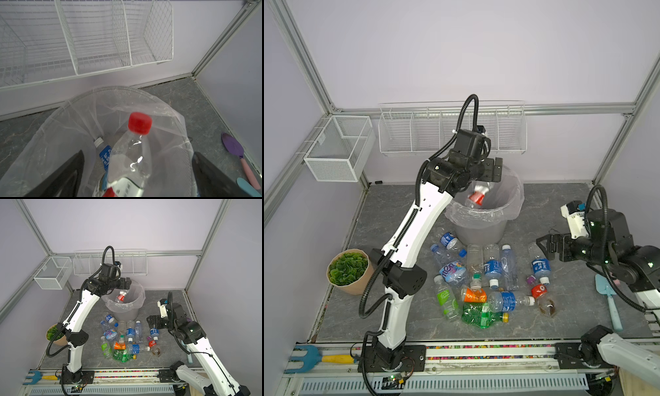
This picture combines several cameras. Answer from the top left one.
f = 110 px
The blue-labelled bottle at (105, 154): left or right of the hand? Answer in a sentence. -> Relative to my fingers, the blue-labelled bottle at (105, 154) is on my left.
How far forward along the tool axis does the blue-labelled bottle at (105, 154) sit relative to the gripper's fingertips? Roughly is fine. Answer in a sentence. -> In the gripper's forward direction, the gap from the tips to the blue-labelled bottle at (105, 154) measures 0.18 metres.
